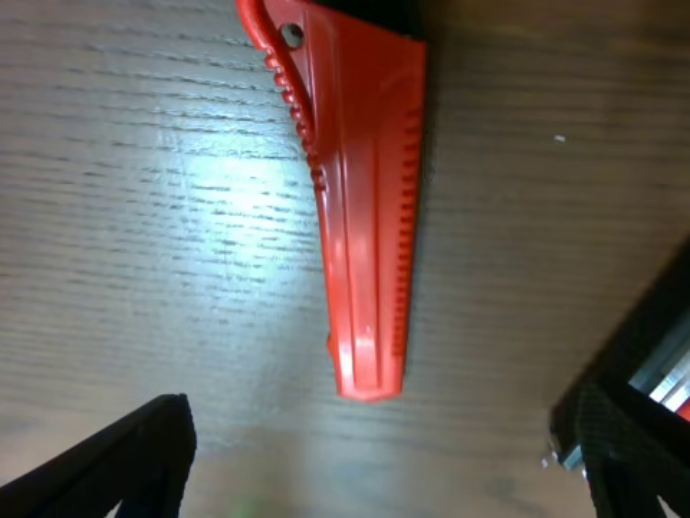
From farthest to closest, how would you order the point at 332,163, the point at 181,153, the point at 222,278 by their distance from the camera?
the point at 222,278 → the point at 181,153 → the point at 332,163

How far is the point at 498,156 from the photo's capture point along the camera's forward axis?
0.120 m

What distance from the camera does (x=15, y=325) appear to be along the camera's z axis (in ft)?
0.586

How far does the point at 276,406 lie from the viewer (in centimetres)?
19.2

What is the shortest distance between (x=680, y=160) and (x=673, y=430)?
7.5cm

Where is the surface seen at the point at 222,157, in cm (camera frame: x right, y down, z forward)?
(-3.3, -2.8, 12.9)

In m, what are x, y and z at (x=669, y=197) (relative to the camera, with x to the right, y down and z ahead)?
(0.088, -0.017, 0.121)

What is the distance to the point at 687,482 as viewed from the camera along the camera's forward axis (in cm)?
6.8

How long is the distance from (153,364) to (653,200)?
0.588 feet

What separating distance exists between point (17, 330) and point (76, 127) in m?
0.094

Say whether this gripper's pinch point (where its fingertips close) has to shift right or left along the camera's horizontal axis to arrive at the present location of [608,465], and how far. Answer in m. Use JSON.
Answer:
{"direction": "right", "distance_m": 0.048}

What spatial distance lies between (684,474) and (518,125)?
82 millimetres

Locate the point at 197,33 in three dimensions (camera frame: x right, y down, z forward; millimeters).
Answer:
(-34, -53, 111)

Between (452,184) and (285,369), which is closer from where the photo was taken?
(452,184)

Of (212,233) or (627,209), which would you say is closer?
(627,209)

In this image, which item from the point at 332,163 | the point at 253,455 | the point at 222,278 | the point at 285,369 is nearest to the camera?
the point at 332,163

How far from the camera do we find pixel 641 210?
0.407 ft

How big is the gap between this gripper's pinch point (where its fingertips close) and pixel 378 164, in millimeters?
58

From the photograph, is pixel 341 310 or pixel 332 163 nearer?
pixel 332 163

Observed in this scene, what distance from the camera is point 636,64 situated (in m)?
0.103

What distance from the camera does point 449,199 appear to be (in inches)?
5.06

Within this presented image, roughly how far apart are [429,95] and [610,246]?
0.071m

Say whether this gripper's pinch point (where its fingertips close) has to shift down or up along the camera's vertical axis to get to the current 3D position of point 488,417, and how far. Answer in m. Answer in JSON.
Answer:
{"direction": "down", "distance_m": 0.029}

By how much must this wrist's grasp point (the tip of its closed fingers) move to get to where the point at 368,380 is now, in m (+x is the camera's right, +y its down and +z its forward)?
(0.002, 0.008, 0.067)

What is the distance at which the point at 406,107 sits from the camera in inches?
3.93

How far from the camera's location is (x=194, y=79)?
0.117m
